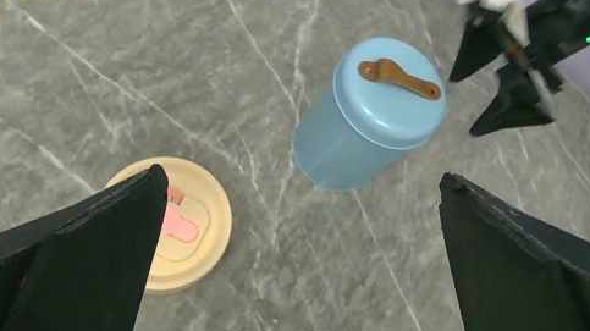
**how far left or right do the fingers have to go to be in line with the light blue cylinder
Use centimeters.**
4.1 cm to the right

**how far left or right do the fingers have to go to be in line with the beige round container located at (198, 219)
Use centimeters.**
10.3 cm to the left

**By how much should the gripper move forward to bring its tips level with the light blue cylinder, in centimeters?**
Approx. 18.3 cm

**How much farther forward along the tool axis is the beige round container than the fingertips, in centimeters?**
Approx. 12.1 cm

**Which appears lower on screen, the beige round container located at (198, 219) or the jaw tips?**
The beige round container located at (198, 219)

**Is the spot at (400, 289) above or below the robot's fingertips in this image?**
Below

